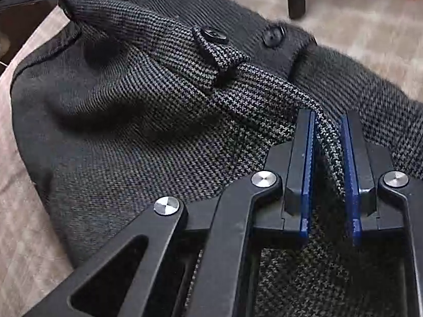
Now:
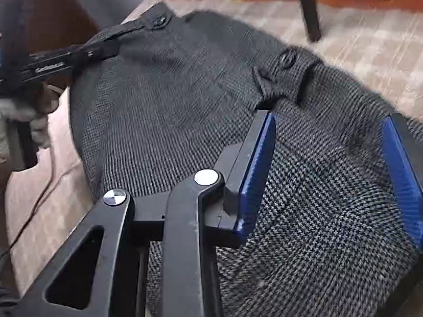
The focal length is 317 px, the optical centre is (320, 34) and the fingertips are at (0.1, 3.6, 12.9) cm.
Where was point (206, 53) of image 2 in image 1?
[176, 25]
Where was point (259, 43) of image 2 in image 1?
[235, 16]
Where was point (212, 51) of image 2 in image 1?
[183, 24]
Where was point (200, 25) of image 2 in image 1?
out of view
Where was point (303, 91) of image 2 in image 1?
[294, 73]
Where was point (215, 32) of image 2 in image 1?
[182, 3]
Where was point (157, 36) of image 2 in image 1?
[115, 5]
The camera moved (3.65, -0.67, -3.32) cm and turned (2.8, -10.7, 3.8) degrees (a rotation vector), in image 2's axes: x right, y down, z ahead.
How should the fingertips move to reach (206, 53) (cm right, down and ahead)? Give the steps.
Same point in image 1: (176, 25)
Lens distortion: too large to triangulate
Depth by eye ~ 27.4 cm
Right of the camera ~ -10.4 cm
Down from the camera ~ 1.7 cm
From the fingertips = (right, down, depth) - fingertips = (-10.4, 1.7, 27.4) - (0.1, 3.6, 12.9) = (-10.5, -1.9, 14.5) cm
Would the fingertips close on that exact spot? no
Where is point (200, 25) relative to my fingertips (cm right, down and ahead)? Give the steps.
Same point in image 1: out of view, so can't triangulate
Depth by eye ~ 32.7 cm
Right of the camera ~ -13.2 cm
Down from the camera ~ -1.0 cm
From the fingertips = (right, down, depth) - fingertips = (-13.2, -1.0, 32.7) - (0.1, 3.6, 12.9) = (-13.3, -4.6, 19.8) cm
Would the fingertips close on that exact spot? no
